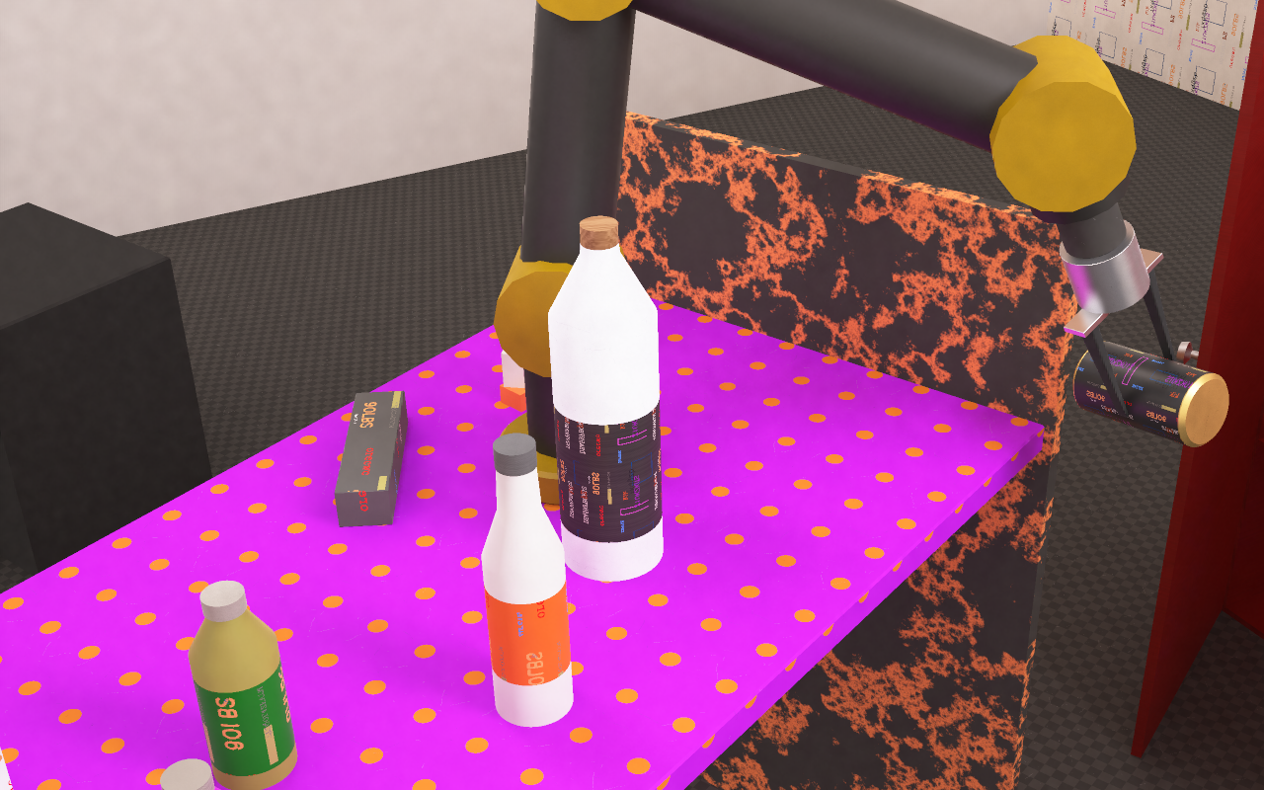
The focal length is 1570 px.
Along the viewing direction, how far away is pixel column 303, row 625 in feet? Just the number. 4.2
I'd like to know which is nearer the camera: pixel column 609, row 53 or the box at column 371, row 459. pixel column 609, row 53
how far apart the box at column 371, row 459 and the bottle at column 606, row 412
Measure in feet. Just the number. 1.0
